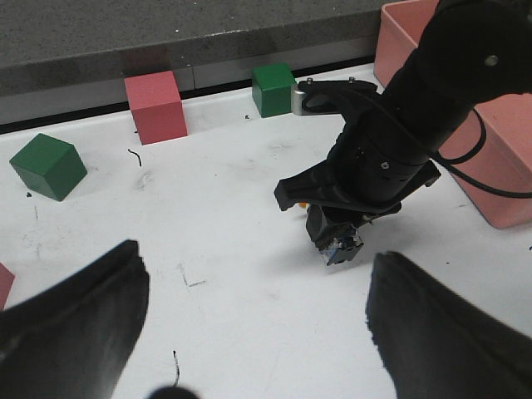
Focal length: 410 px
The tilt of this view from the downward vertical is 36°.
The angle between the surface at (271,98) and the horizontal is 87°.
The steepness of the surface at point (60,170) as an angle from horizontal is 89°.
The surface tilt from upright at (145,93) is 89°.
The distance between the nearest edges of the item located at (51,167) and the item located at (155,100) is 7.1 centimetres.
